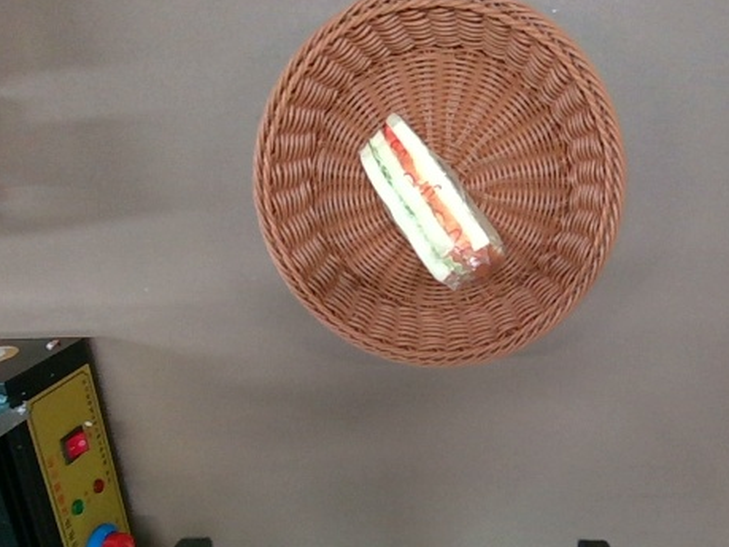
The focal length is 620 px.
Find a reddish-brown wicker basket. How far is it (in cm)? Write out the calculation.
Pixel: (482, 73)
Opposite edges: (307, 41), (572, 307)
Apparent size = √((572 − 307)² + (307 − 41)²) = 375 px
Physical size ≈ 28.9 cm
Depth = focal length × physical size ÷ apparent size = 620 × 28.9 ÷ 375 = 47.8 cm
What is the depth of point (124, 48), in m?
0.505
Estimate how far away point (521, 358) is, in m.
0.589
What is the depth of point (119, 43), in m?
0.504
